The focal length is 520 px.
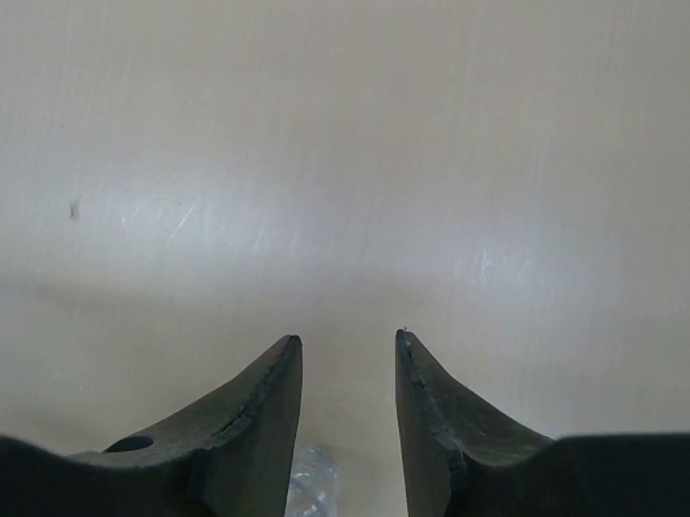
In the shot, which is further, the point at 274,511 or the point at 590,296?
the point at 590,296

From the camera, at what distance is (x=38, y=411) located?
12.24 inches

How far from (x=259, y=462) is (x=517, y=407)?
21.9 centimetres

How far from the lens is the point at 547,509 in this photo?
3.3 centimetres

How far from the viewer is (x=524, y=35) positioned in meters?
0.29

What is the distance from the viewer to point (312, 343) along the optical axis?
0.29 meters

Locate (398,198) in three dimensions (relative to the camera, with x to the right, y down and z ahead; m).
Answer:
(0.030, -0.033, 0.290)

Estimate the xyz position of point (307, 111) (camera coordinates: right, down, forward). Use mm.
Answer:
(-21, -83, 300)

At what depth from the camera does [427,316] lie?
284 millimetres

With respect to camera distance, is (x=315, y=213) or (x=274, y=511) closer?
(x=274, y=511)

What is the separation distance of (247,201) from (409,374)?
209mm

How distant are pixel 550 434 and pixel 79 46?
13.85 inches

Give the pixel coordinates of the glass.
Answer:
[311,500]

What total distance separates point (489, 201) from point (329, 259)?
9.3 cm

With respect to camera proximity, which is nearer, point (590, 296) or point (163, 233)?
point (590, 296)

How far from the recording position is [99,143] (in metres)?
0.32

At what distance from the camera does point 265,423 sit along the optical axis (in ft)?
0.31

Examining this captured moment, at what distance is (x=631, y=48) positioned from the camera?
279 millimetres
